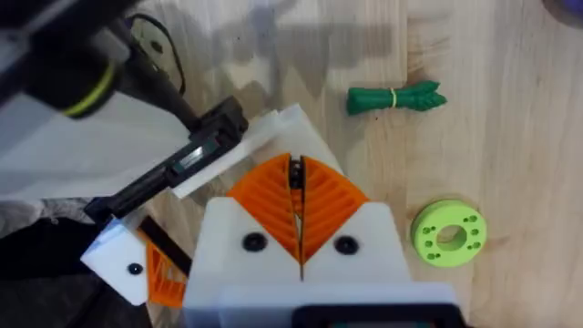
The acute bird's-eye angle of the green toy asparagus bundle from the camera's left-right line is 6°.
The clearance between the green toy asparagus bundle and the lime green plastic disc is 120 mm.
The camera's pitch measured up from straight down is 20°.
